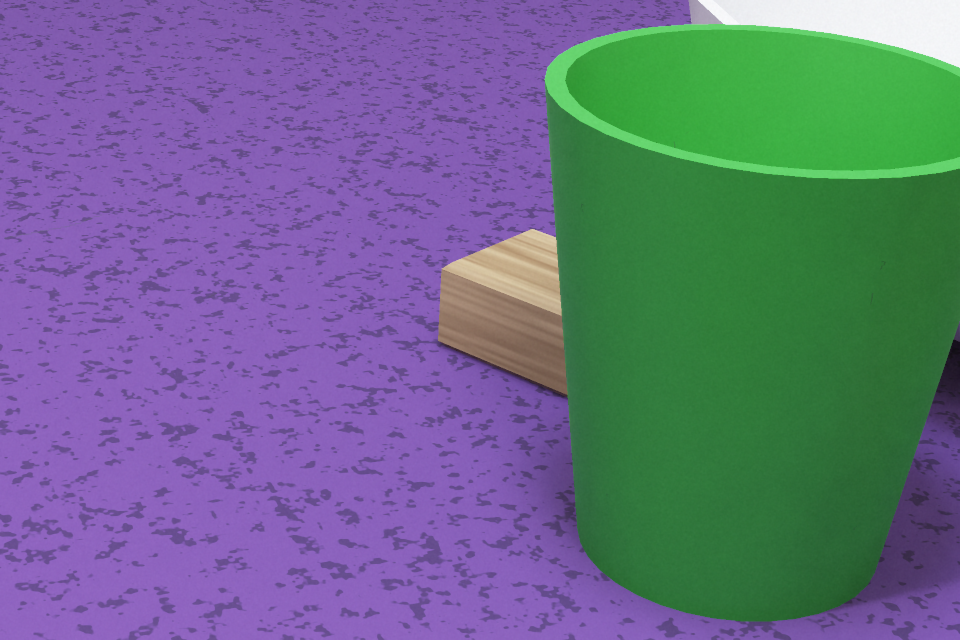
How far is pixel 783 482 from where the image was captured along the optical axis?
28.0 cm

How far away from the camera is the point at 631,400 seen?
0.924 ft

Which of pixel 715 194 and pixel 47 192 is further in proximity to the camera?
pixel 47 192

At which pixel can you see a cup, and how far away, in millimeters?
(750,303), 264 millimeters

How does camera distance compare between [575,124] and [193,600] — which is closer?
[575,124]

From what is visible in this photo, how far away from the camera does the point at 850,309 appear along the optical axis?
0.869 ft

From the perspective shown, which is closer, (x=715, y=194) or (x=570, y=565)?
(x=715, y=194)

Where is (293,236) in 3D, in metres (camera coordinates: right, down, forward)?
(-0.040, -0.018, 0.420)

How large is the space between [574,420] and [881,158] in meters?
0.065

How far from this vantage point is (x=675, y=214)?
0.857 ft

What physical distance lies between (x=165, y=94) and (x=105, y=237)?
0.095m

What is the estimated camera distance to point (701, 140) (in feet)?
1.039

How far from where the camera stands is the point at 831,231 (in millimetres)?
257

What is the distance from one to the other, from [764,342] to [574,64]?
2.15 inches

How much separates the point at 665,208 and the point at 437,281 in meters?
0.144

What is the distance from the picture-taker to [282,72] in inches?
20.51

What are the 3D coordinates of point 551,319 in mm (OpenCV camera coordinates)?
(13, 0, 353)

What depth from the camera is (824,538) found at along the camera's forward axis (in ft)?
0.944
